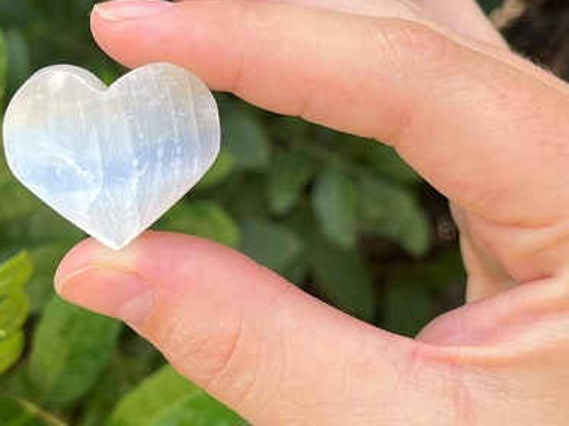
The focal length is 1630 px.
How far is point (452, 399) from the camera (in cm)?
23.2
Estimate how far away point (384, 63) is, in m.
0.231
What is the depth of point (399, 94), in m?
0.232
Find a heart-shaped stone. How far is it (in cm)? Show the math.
Position in the image: (112, 145)
Endpoints: (5, 149), (219, 139)
Apparent span = sqrt((219 - 5)^2 + (149 - 139)^2) = 214 px
Actual span: about 3.0 cm
Distance from the camera = focal length * actual span / apparent span = 1630 * 3.0 / 214 = 22.9 cm
